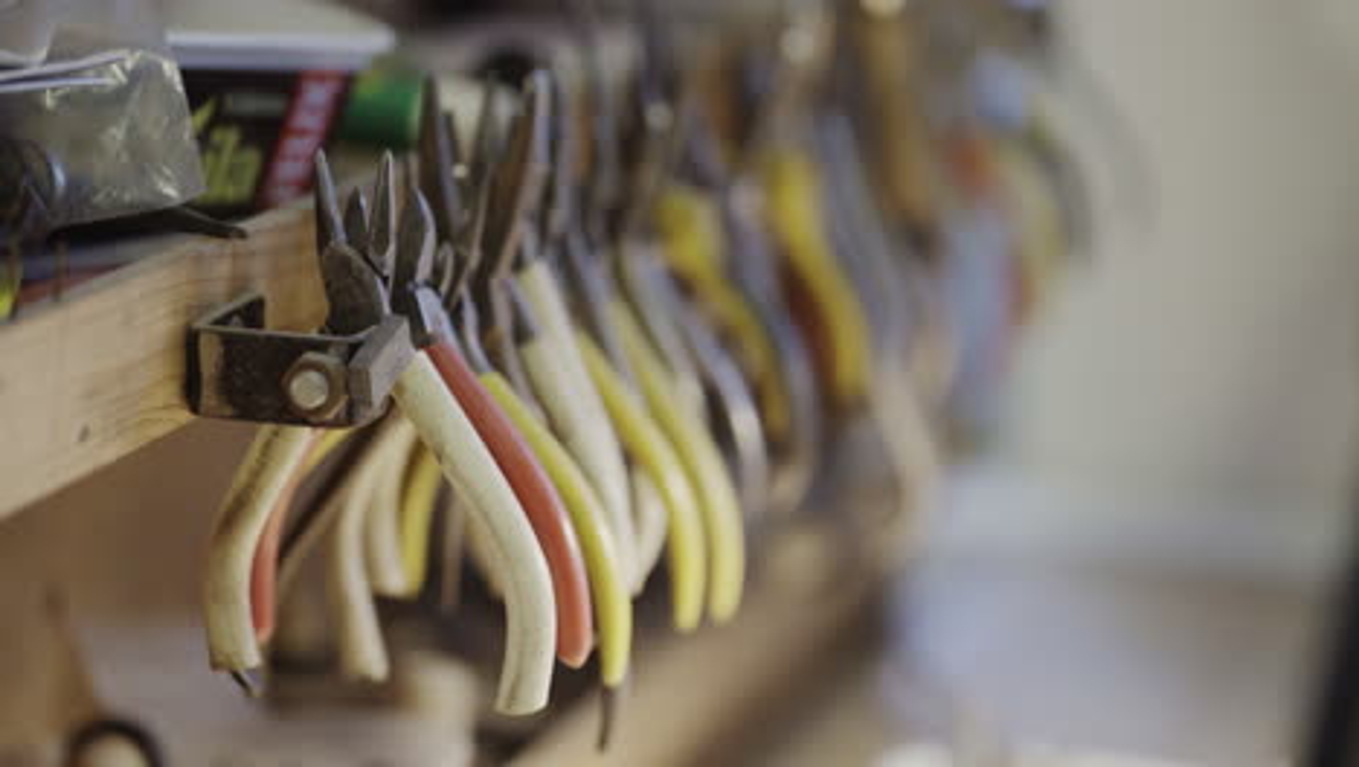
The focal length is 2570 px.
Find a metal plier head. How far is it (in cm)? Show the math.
Pixel: (486, 181)
Endpoints: (454, 300), (532, 74)
Span in the image = √((532 - 454)² + (300 - 74)²) = 239 px
True span ≈ 5.5 cm
Distance from the camera = focal length × true span / span in the image = 2570 × 5.5 / 239 = 59.1 cm
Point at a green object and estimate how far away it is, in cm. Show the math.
Pixel: (384, 106)
Endpoints: (361, 140), (410, 68)
Span in the image = √((410 - 361)² + (140 - 68)²) = 87 px
True span ≈ 2.3 cm
Distance from the camera = focal length × true span / span in the image = 2570 × 2.3 / 87 = 67.9 cm
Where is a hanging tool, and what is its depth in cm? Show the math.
Pixel: (532, 355)
Endpoints: (428, 88), (608, 710)
Span in the image = √((608 - 428)² + (710 - 88)²) = 648 px
True span ≈ 14.4 cm
Distance from the camera = focal length × true span / span in the image = 2570 × 14.4 / 648 = 57.1 cm
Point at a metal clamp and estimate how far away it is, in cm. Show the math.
Pixel: (291, 370)
Endpoints: (190, 364), (399, 376)
Span in the image = √((399 - 190)² + (376 - 364)²) = 209 px
True span ≈ 4.2 cm
Distance from the camera = focal length × true span / span in the image = 2570 × 4.2 / 209 = 51.6 cm
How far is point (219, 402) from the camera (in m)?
0.521
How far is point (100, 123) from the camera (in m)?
0.524
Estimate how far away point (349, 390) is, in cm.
50.8
